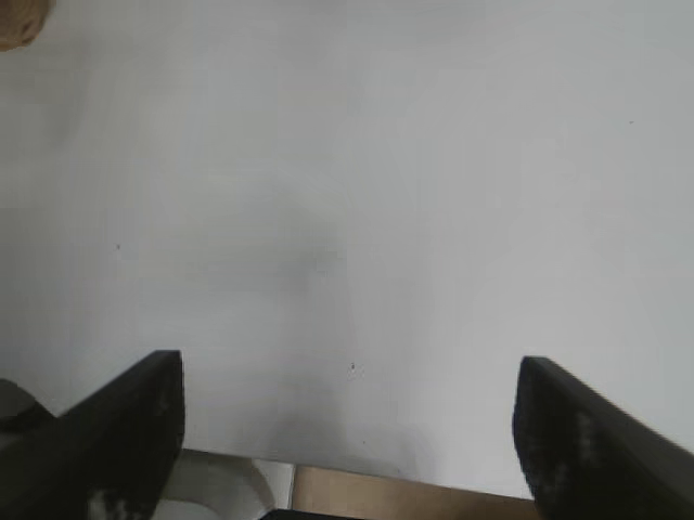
(1) Check whether the distance from the camera to the bare white table near (358, 195) exceeds 23 centimetres. Answer yes or no.
Solution: yes
(2) What's the distance between the bare white table near (358, 195) and the spot at pixel (673, 303)?
Solution: 16.8 centimetres
(3) Checking: how far is the spot at pixel (673, 303) from my camera right now?
Solution: 28.2 centimetres
(4) what depth is the spot at pixel (565, 64) at
Solution: 29.1 centimetres
